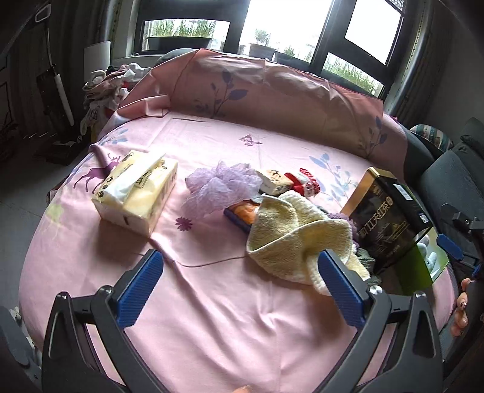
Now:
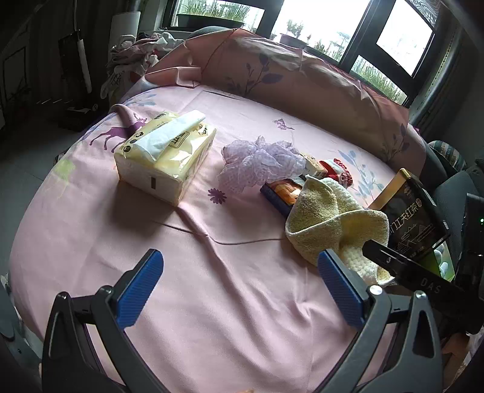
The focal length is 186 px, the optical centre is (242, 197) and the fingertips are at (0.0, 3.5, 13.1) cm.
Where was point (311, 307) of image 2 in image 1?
[276, 317]
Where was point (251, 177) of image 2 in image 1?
[208, 205]
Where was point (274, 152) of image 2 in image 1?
[229, 177]
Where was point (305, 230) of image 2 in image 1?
[264, 247]
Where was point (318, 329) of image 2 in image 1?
[285, 337]
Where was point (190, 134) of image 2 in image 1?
[152, 172]
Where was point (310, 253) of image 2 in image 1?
[272, 268]
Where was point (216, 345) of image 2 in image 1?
[189, 352]
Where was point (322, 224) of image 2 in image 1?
[279, 240]
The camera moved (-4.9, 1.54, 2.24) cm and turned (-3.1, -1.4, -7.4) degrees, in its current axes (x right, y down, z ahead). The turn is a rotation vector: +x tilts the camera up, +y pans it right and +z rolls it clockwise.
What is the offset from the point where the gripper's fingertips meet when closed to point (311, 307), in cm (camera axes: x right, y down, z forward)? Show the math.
Same point in image 1: (276, 317)
Lens distortion: too large to triangulate
Depth: about 17.2 cm
Right of the camera: about 7.7 cm
Down from the camera: about 12.2 cm
Offset = (right, down, depth) - fingertips = (7.7, 12.2, 17.2) - (0.0, 3.5, 13.1) = (7.7, 8.7, 4.1) cm
Between the fingers? no
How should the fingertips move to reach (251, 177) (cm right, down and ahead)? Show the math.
Same point in image 1: (208, 205)
Lens distortion: small
With the camera's turn undone = (208, 205) rotated by (3.1, 1.4, 7.4) degrees = (213, 191)
Shift in x = 213 - 251 = -38 px
Pixels from centre = 213 - 242 = -29 px
Depth = (focal length * move right - pixels from centre * move ahead) / shift = (186 * (-4.9) - (-29) * 2.24) / (-38) = (-911.4 - (-64.96)) / (-38) = -846.44 / (-38) = 22.3 cm
Right of the camera = (x - centre x) * depth / focal length = (251 - 242) * 22.3 / 186 = 1.1 cm
Down from the camera = (y - centre y) * depth / focal length = (177 - 197) * 22.3 / 186 = -2.4 cm
Offset = (right, down, depth) - fingertips = (1.1, -2.4, 22.3) - (0.0, 3.5, 13.1) = (1.1, -5.9, 9.2) cm
Between the fingers? no
